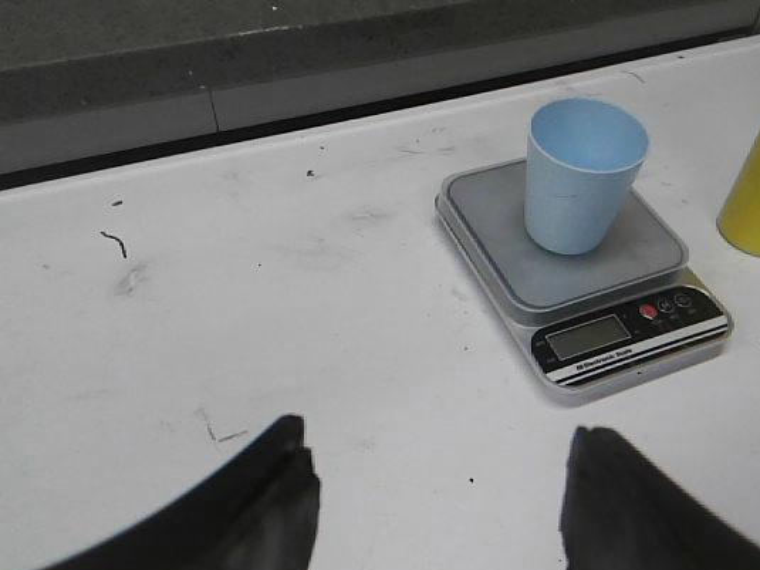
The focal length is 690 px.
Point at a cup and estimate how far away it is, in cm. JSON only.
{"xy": [585, 142], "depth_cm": 46.6}
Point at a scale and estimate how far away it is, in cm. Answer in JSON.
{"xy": [604, 320], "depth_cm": 46.5}
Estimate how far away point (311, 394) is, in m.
0.438
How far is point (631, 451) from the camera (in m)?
0.105
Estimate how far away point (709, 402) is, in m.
0.454
